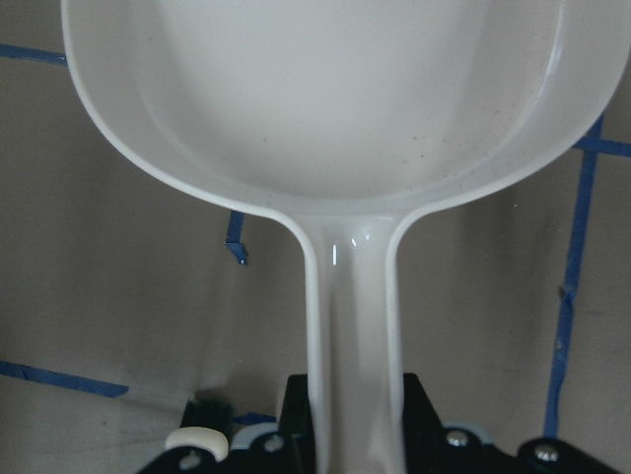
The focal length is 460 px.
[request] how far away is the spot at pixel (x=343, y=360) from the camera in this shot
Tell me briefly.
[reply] I'd estimate 14.4 centimeters.
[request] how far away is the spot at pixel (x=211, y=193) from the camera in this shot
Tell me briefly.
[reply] I'd estimate 15.2 centimeters.
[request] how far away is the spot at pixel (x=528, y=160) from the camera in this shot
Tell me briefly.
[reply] I'd estimate 15.7 centimeters.
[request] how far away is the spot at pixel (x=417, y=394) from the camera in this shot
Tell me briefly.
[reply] I'd estimate 13.9 centimeters.
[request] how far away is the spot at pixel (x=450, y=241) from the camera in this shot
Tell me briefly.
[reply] I'd estimate 28.3 centimeters.
